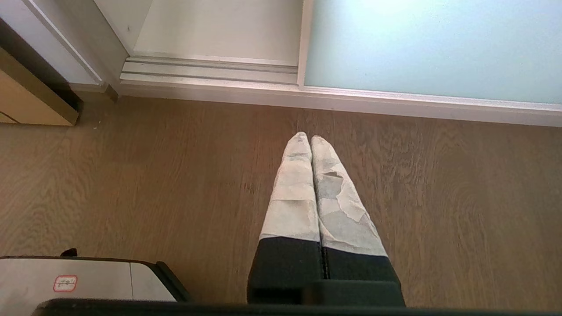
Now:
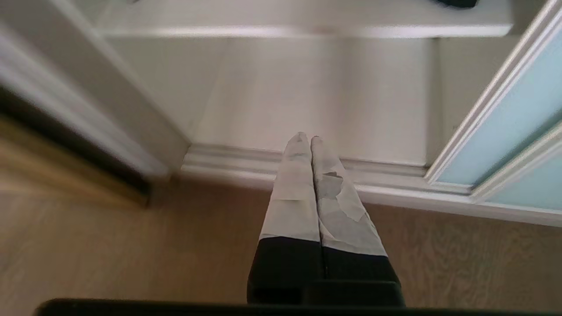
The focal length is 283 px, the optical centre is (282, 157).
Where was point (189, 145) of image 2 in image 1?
[128, 54]
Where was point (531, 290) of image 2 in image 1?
[456, 170]
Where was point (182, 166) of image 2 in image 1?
[121, 76]
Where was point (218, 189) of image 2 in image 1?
[164, 103]
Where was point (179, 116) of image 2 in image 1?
[114, 12]
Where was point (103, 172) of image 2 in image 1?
[20, 64]
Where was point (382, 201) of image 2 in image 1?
[332, 105]
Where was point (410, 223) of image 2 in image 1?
[358, 124]
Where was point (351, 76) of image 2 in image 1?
out of view
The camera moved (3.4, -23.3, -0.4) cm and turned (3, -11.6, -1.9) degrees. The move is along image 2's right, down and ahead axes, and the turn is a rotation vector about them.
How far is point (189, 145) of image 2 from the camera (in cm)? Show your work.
Same point in image 1: (128, 54)
Lens distortion: small
With the camera's turn undone = (128, 54) rotated by (-3, 11.6, 1.9) degrees = (200, 74)
Parallax in y = 74 − 145 = -71 px
Pixels from centre = 74 − 157 = -83 px
Depth = (focal length × move down − pixels from centre × move ahead) / parallax = (283 × (-23.3) − (-83) × (-0.4)) / (-71) = (-6593.9 − 33.2) / (-71) = -6627.1 / (-71) = 93.3 cm
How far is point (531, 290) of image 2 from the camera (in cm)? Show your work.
Same point in image 1: (456, 170)
Lens distortion: small
With the camera's turn undone = (456, 170) rotated by (-3, 11.6, 1.9) degrees = (548, 196)
Parallax in y = 196 − 290 = -94 px
Pixels from centre = 196 − 157 = 39 px
Depth = (focal length × move down − pixels from centre × move ahead) / parallax = (283 × (-23.3) − 39 × (-0.4)) / (-94) = (-6593.9 − (-15.6)) / (-94) = -6578.3 / (-94) = 70.0 cm
